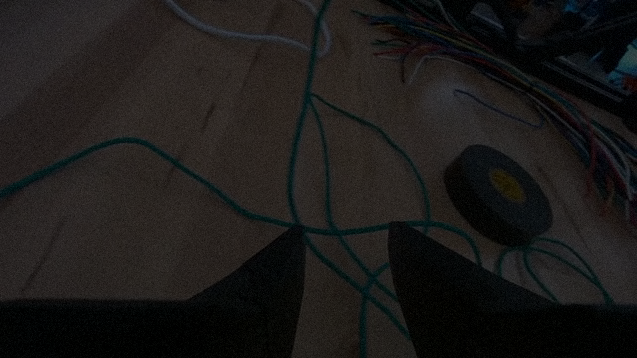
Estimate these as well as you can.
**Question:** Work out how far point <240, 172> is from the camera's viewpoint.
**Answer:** 17.0cm

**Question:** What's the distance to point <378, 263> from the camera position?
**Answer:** 16.9cm

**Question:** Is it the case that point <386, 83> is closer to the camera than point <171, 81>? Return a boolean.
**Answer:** false

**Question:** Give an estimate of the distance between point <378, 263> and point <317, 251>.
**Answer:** 3.5cm

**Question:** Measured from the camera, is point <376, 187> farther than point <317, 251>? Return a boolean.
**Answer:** true

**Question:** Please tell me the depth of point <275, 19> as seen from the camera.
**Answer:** 28.2cm

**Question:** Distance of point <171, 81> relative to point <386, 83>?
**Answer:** 18.0cm

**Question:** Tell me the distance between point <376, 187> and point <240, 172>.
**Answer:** 8.4cm

